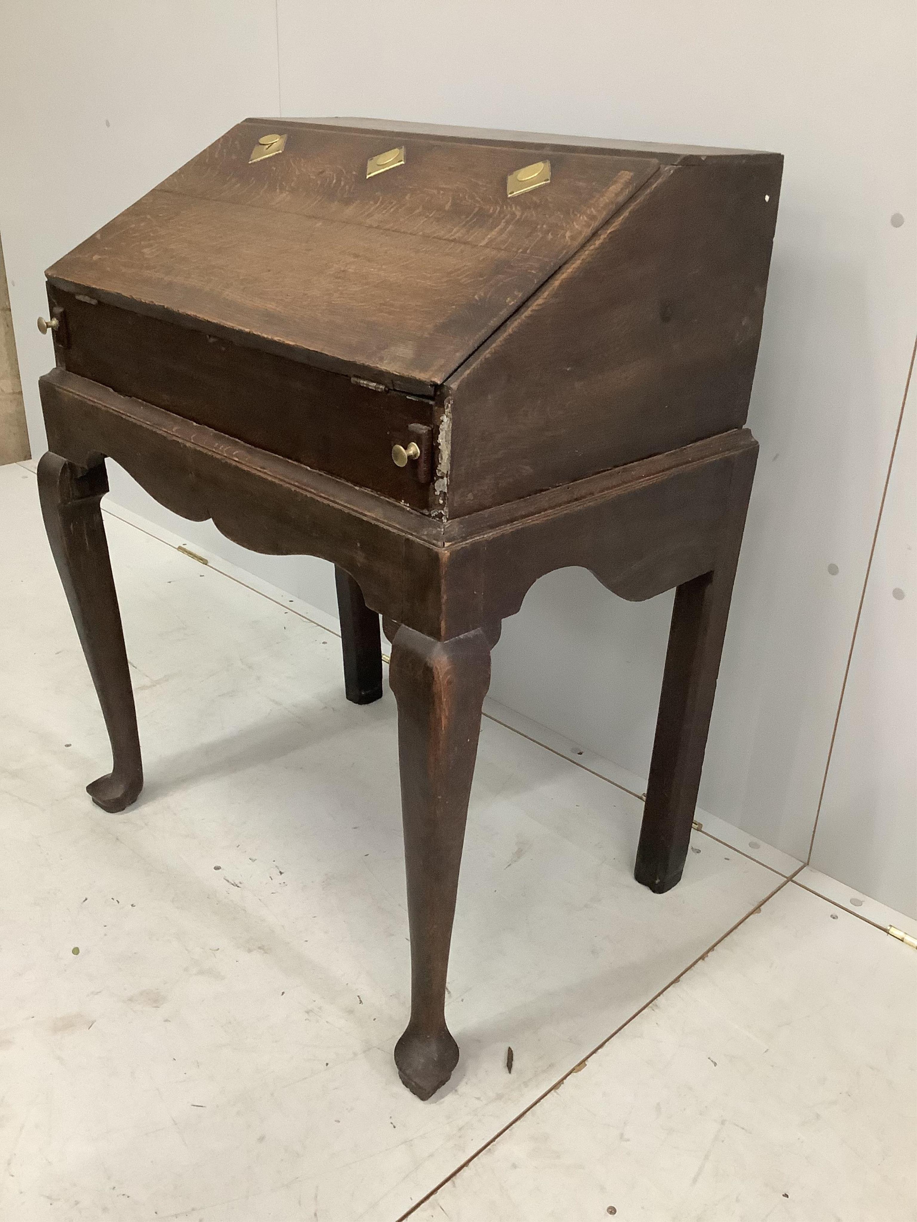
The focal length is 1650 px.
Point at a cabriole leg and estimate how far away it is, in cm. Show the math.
Pixel: (433, 824)
Edge pixels: (426, 1095), (440, 644)
Apparent span = √((440 − 426)² + (1095 − 644)²) = 451 px
True span ≈ 48.2 cm
Depth = focal length × true span / apparent span = 1650 × 48.2 / 451 = 176.3 cm
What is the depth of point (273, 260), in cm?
188.2
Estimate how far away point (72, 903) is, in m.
2.224
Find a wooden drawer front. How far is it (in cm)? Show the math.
Pixel: (248, 395)
Edge pixels: (50, 296), (428, 487)
Apparent span = √((428 − 50)² + (487 − 296)²) = 424 px
True span ≈ 47.4 cm
Depth = focal length × true span / apparent span = 1650 × 47.4 / 424 = 184.5 cm
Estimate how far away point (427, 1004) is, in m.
1.900
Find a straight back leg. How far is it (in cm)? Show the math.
Pixel: (689, 700)
Edge pixels: (652, 887), (747, 455)
Apparent span = √((747 − 652)² + (887 − 455)²) = 442 px
True span ≈ 57.9 cm
Depth = focal length × true span / apparent span = 1650 × 57.9 / 442 = 216.1 cm
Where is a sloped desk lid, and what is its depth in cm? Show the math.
Pixel: (356, 241)
Edge pixels: (48, 270), (669, 158)
Apparent span = √((669 − 48)² + (270 − 158)²) = 631 px
True span ≈ 70.4 cm
Depth = focal length × true span / apparent span = 1650 × 70.4 / 631 = 184.1 cm
